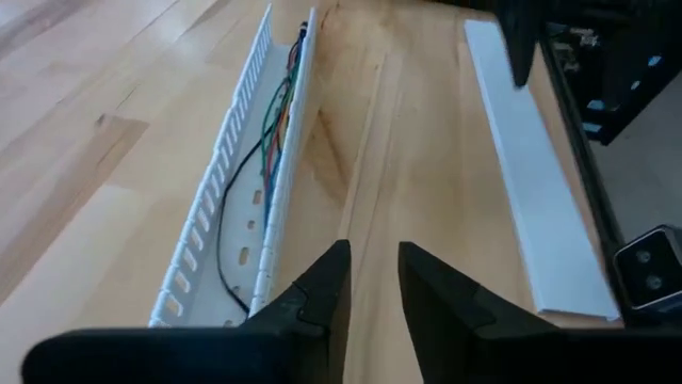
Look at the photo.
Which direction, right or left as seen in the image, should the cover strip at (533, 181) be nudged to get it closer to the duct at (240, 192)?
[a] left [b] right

[a] left

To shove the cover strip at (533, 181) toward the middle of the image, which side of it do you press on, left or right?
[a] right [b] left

[a] right

